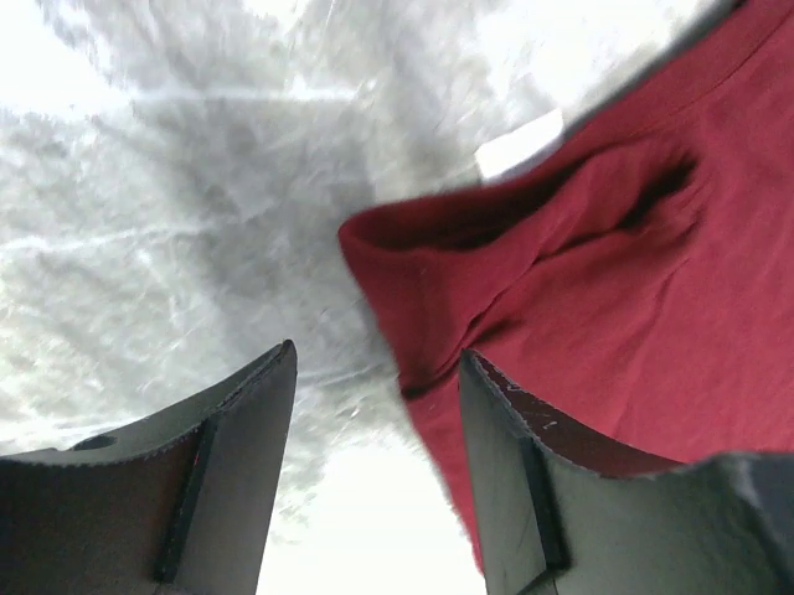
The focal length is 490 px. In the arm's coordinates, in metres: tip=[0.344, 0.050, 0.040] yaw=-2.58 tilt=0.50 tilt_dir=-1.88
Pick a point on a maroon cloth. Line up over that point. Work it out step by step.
Maroon cloth: at (622, 275)
Going straight down, the gripper lands at: (346, 308)
Error right in the image ~ 0.109 m
Error up in the image ~ 0.000 m
Image right, in the arm's axes = (cos(yaw), sin(yaw)) = (cos(-2.58), sin(-2.58)) = (-0.846, -0.533)
Image up, in the arm's axes = (-sin(yaw), cos(yaw)) = (0.533, -0.846)
Move = error right * image right + error up * image up = 0.109 * (-0.846, -0.533) + 0.000 * (0.533, -0.846) = (-0.092, -0.058) m
Goal = tip + move = (0.344, 0.050) + (-0.092, -0.058) = (0.252, -0.008) m
Length of the move = sqrt((-0.092)**2 + (-0.058)**2) = 0.109 m
Lined up before the move (within 0.02 m)? 0.109 >= 0.02, so no
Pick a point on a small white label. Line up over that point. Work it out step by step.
Small white label: at (536, 136)
Going straight down, the gripper lands at: (346, 308)
Error right in the image ~ 0.067 m
Error up in the image ~ 0.055 m
Image right, in the arm's axes = (cos(yaw), sin(yaw)) = (cos(-2.58), sin(-2.58)) = (-0.846, -0.533)
Image up, in the arm's axes = (-sin(yaw), cos(yaw)) = (0.533, -0.846)
Move = error right * image right + error up * image up = 0.067 * (-0.846, -0.533) + 0.055 * (0.533, -0.846) = (-0.027, -0.082) m
Goal = tip + move = (0.344, 0.050) + (-0.027, -0.082) = (0.317, -0.032) m
Length of the move = sqrt((-0.027)**2 + (-0.082)**2) = 0.086 m
Lined up before the move (within 0.02 m)? 0.086 >= 0.02, so no
